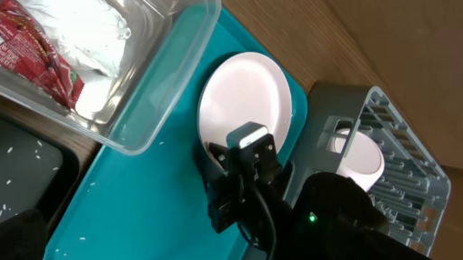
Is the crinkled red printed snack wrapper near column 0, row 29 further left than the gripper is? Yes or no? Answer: Yes
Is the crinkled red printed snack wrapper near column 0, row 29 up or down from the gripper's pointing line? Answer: In the gripper's frame, pointing straight at the crinkled red printed snack wrapper near column 0, row 29 requires the gripper to move up.
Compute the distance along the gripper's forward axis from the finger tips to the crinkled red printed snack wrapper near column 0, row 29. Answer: The approach depth from the fingertips to the crinkled red printed snack wrapper near column 0, row 29 is about 18.2 cm.
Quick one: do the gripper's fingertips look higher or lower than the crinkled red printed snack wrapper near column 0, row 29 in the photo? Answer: The gripper's fingertips are lower in the photo.
